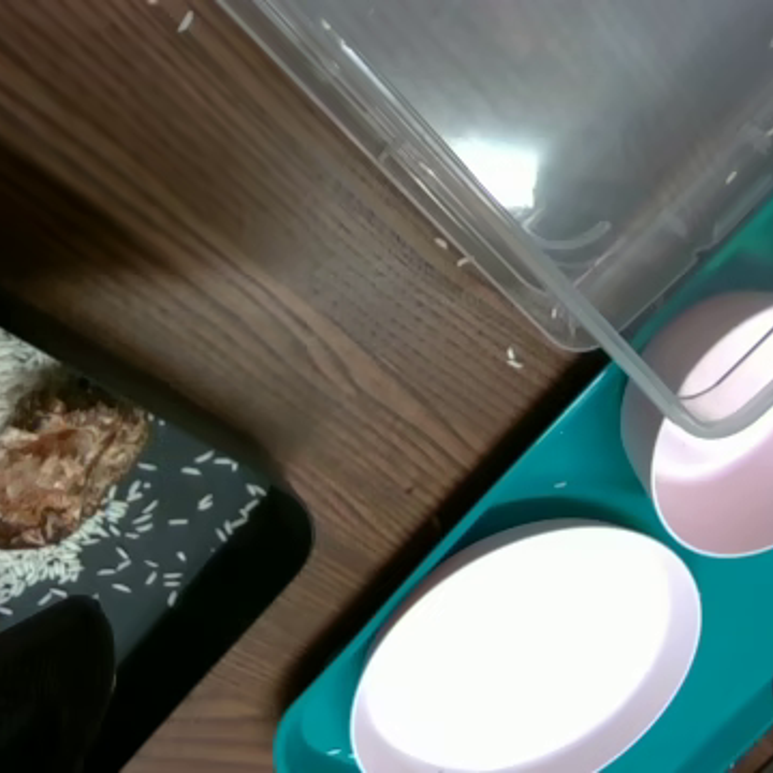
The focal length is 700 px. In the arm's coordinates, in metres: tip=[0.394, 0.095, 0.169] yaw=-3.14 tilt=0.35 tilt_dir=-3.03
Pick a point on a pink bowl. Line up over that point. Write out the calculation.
Pink bowl: pixel (741, 490)
Spot straight below the gripper: (276, 292)
Offset right in the picture ≈ 0.206 m
Offset up in the picture ≈ -0.108 m
Picture right, in the arm's axes = (cos(yaw), sin(yaw)) = (cos(-3.14), sin(-3.14)) = (-1.000, -0.002)
Picture up, in the arm's axes = (-sin(yaw), cos(yaw)) = (0.002, -1.000)
Move = offset right · picture right + offset up · picture up = 0.206 · (-1.000, -0.002) + (-0.108) · (0.002, -1.000) = (-0.206, 0.108) m
Goal = tip + move = (0.394, 0.095) + (-0.206, 0.108) = (0.188, 0.203) m
Length of the move = √((-0.206)² + 0.108²) = 0.233 m
Lined up already (within 0.02 m)? 0.233 ≥ 0.02, so no
